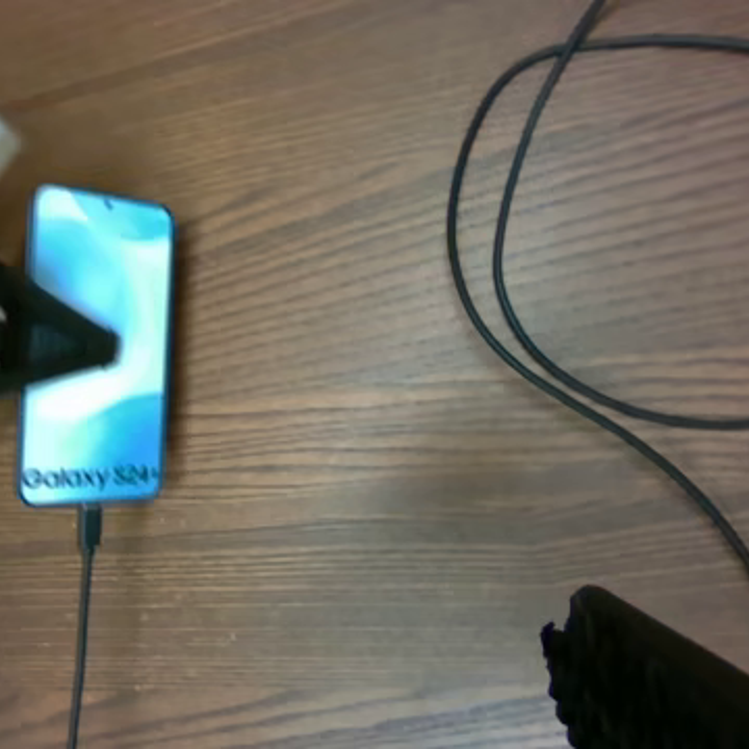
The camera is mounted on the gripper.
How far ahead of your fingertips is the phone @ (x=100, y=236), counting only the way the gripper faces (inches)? 10.2 inches.
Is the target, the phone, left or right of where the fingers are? Left.
